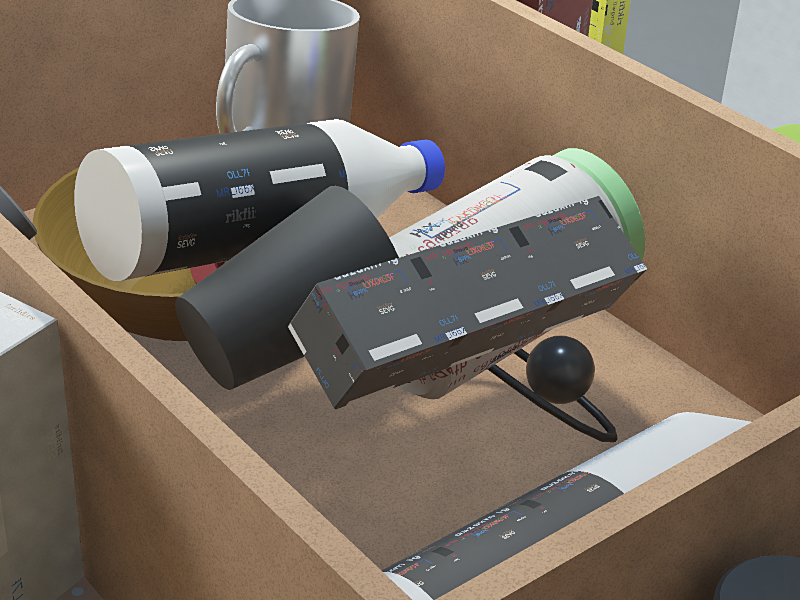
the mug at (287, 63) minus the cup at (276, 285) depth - 209 mm
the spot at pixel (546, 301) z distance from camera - 719 mm
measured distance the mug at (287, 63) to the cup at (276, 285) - 251 mm
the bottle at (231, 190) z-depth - 758 mm
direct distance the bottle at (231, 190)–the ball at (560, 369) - 221 mm
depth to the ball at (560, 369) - 851 mm
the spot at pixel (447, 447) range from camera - 854 mm
